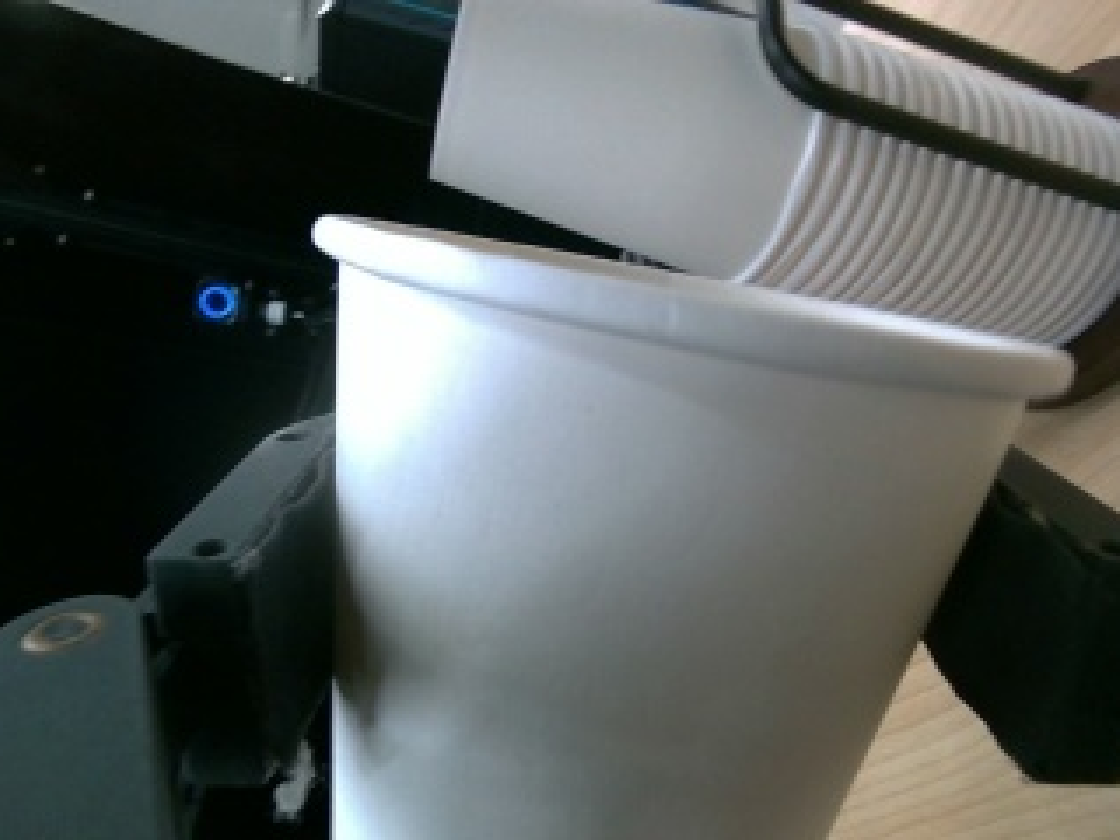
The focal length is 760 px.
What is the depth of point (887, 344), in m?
0.053
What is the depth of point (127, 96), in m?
1.185
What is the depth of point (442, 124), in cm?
18.8
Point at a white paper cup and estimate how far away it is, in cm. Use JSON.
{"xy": [670, 463], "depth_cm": 5.6}
